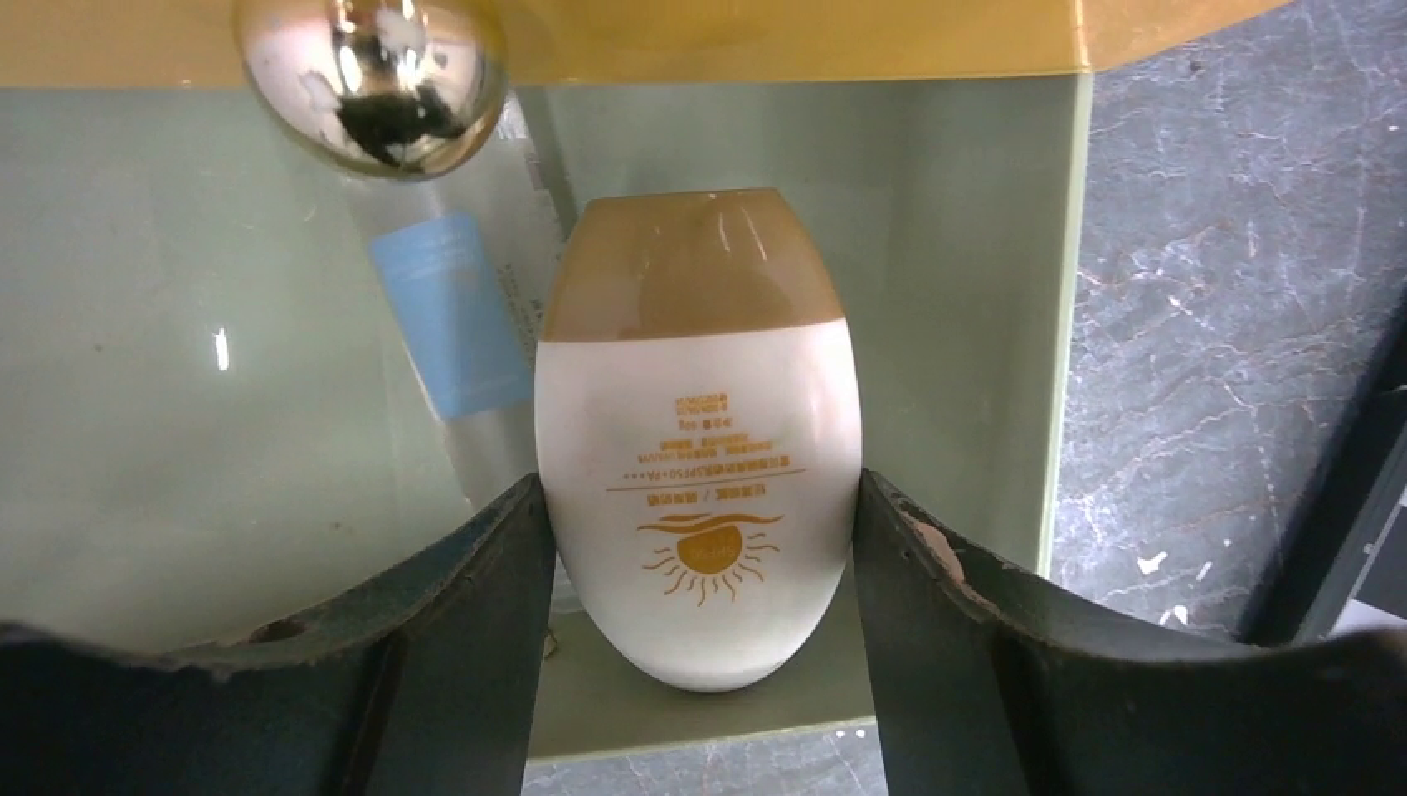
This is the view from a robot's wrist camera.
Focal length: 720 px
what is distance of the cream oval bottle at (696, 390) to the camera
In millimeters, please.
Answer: 118 millimeters
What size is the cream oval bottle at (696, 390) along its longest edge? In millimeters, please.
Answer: 96 millimeters
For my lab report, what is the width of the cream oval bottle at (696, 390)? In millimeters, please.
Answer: 57 millimeters
